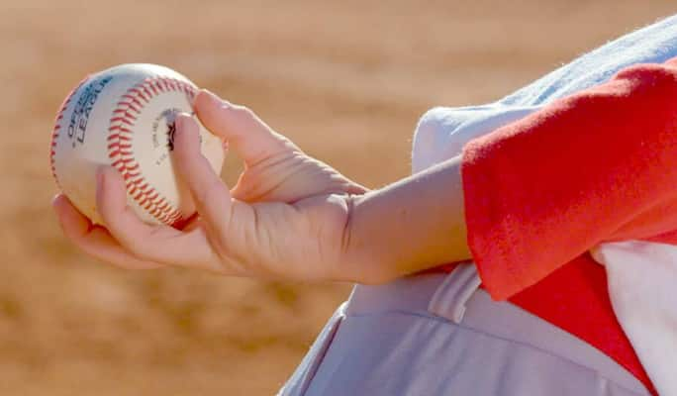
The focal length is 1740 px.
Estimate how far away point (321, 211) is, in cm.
65.0
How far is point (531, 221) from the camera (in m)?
0.600
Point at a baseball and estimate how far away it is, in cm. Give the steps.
Location: (128, 140)
Opposite edges: (92, 74), (173, 225)
Apparent span = √((173 − 92)² + (225 − 74)²) = 171 px
Physical span ≈ 7.2 cm
Distance = focal length × physical span ÷ apparent span = 1740 × 7.2 ÷ 171 = 73.3 cm
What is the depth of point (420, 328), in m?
0.644
